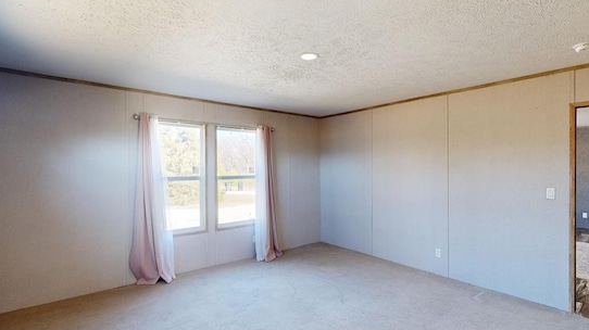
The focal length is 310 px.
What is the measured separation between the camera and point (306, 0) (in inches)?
73.8

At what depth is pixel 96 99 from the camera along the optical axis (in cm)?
384

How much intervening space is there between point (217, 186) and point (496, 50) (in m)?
3.87

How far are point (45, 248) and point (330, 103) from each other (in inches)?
156

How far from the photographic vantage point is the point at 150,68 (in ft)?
10.6

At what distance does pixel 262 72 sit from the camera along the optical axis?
10.7 ft

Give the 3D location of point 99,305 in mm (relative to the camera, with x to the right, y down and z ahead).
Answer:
(-2066, 1499, 3417)

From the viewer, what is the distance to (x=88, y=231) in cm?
376

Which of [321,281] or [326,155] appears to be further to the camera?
[326,155]

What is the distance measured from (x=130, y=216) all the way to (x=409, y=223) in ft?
12.4

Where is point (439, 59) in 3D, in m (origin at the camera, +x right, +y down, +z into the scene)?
(1.35, -0.98, 2.82)

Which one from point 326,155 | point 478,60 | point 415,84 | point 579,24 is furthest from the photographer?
point 326,155

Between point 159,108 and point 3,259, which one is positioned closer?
point 3,259

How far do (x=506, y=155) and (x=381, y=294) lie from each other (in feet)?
7.09

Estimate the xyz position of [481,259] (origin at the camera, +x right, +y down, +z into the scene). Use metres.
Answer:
(2.30, 1.16, 3.66)

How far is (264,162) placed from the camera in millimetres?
5088

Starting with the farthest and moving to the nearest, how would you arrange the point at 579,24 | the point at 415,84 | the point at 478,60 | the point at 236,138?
the point at 236,138, the point at 415,84, the point at 478,60, the point at 579,24

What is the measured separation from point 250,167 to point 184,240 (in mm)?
1496

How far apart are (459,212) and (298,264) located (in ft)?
7.84

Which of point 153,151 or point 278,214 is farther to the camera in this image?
point 278,214

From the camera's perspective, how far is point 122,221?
3.99 m

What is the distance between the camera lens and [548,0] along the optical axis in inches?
70.6

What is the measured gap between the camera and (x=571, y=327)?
2674mm
